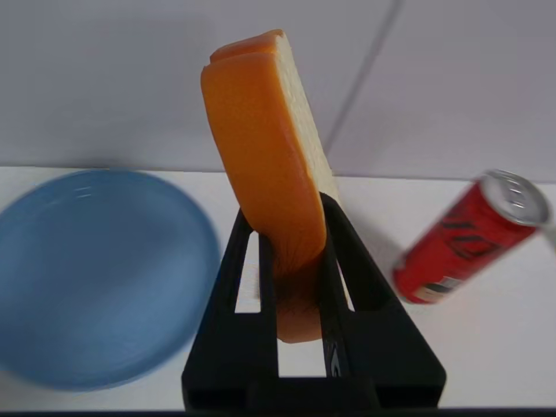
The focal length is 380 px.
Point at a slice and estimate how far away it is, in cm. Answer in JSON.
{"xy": [270, 150], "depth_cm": 10.1}
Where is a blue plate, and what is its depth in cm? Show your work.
Pixel: (83, 272)
Opposite edges: (50, 387), (125, 170)
Size in pixels = √((125 - 50)² + (387 - 170)²) = 230 px
True size ≈ 20.2 cm
Distance = focal length · true size / size in pixels = 380 · 20.2 / 230 = 33.4 cm
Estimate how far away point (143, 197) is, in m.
0.375
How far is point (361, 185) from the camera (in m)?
0.461
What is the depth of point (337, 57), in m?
0.326
